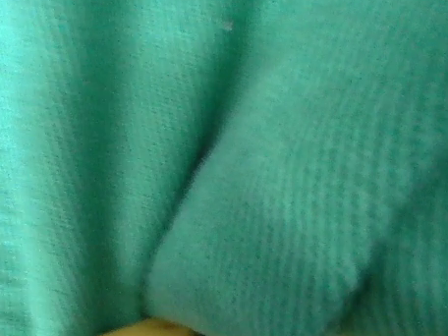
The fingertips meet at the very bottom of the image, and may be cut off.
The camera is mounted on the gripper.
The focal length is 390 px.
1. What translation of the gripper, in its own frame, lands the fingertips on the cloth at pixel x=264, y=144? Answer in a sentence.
The hand-frame displacement from the fingertips to the cloth is 0.3 in to the right, 1.9 in up and 0.2 in back.
